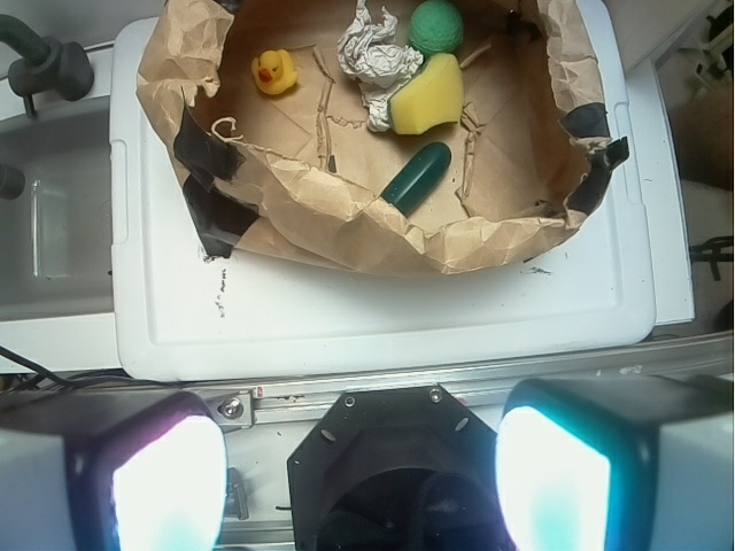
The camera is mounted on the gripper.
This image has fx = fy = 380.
Question: distance camera the point at (279, 474)
I need it in metres. Leave out the unit.
Answer: 0.276

Question: What is the depth value of the point at (385, 25) (metres)? Leave out the unit.
Answer: 0.258

Question: So how far is the point at (606, 223) from the point at (478, 294) (metres)? Leave out the unit.
Answer: 0.118

Question: what depth is the point at (472, 212) at
I need it in metres. Leave out the unit.
Answer: 0.286

Question: Which is closer to where the photo was taken from, the point at (478, 294) or the point at (183, 29)?
Answer: point at (183, 29)

Question: Along the viewing direction, how far away is the point at (606, 223) (metres)? Leave out the unit.
Answer: 0.285

